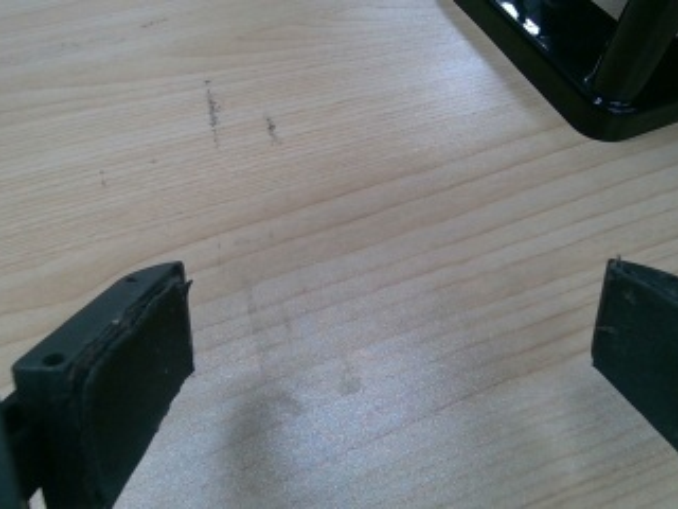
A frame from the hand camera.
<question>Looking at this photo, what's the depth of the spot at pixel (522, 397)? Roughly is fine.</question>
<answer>0.12 m</answer>
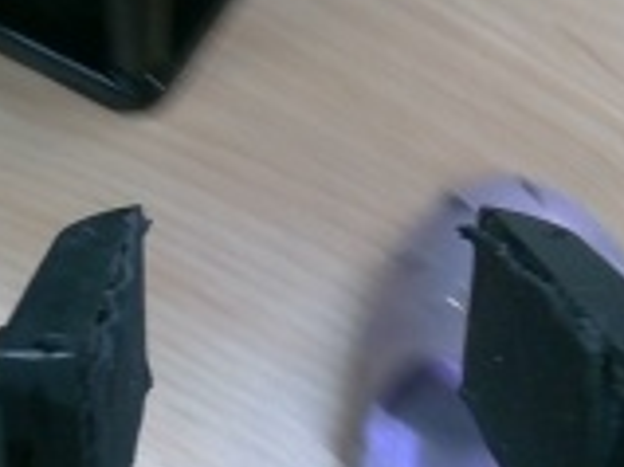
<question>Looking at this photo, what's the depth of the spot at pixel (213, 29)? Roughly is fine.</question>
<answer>0.27 m</answer>
